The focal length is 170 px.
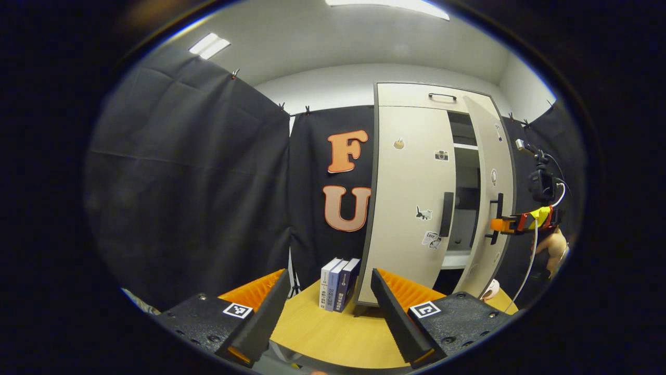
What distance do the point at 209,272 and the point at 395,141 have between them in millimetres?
1095

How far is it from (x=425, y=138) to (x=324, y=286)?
2.456 feet

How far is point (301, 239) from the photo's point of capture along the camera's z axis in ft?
4.134

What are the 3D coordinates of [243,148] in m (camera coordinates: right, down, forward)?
(-0.542, -0.282, 0.881)

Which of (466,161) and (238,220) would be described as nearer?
(466,161)

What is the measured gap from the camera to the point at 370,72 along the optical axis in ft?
4.687

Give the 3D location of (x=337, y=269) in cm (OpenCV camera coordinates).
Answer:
(2.1, 36.6, 60.1)

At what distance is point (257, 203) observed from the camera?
3.259 feet

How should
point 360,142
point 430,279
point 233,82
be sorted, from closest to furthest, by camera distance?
point 430,279 → point 233,82 → point 360,142

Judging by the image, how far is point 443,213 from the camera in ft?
1.322

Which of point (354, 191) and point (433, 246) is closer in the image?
point (433, 246)

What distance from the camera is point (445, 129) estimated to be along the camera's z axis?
43.8cm

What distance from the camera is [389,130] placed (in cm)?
52.2

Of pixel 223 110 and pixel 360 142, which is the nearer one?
pixel 223 110

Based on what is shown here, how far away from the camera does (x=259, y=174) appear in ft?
3.409

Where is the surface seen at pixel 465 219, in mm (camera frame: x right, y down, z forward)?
(666, 169, 619)

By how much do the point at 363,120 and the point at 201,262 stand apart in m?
1.503

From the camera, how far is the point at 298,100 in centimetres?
167.8

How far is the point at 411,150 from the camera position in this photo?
0.485 metres

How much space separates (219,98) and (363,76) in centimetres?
153.8

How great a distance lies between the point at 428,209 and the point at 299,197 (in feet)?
3.319

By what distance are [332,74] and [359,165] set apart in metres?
1.496

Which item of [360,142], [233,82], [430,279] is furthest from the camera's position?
[360,142]
